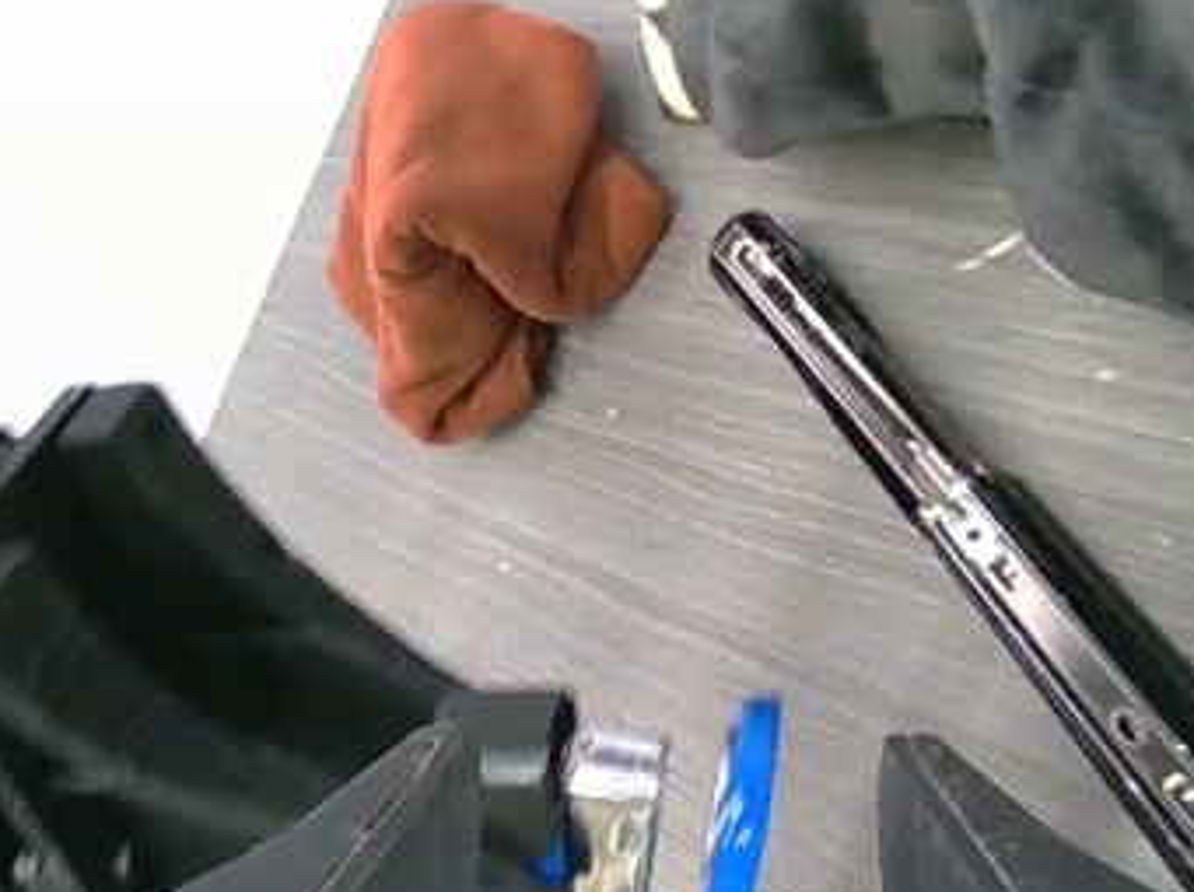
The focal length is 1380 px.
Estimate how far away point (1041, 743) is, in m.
0.372
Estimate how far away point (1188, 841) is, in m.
0.312
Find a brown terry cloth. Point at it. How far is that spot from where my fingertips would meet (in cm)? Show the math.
Where the fingertips would meet: at (675, 757), depth ≈ 14.9 cm
Brown terry cloth: at (498, 218), depth ≈ 48.0 cm
Forward = object depth - fingertip depth = 48.0 - 14.9 = 33.1 cm
Right of the fingertips ≈ -6.7 cm
Down from the fingertips ≈ -14.9 cm
Straight-line distance = √(forward² + right² + down²) = √(33.1² + (-6.7)² + (-14.9)²) = 36.9 cm
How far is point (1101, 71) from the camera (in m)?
0.269
